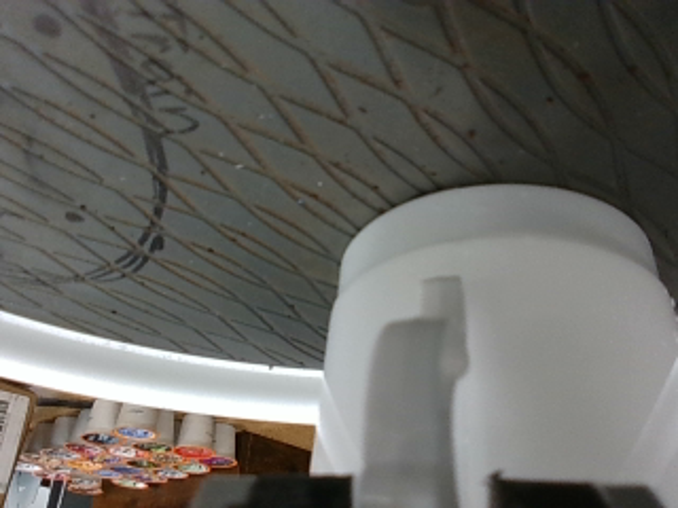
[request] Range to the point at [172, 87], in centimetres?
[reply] Its depth is about 9.9 centimetres.
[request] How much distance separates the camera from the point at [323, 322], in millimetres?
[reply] I'd estimate 162 millimetres.
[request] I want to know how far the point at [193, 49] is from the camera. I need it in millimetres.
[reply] About 93 millimetres from the camera.
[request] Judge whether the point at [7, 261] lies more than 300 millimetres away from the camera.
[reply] No
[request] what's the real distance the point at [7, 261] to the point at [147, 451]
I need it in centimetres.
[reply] Roughly 70.7 centimetres.
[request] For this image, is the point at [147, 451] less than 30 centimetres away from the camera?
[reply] No
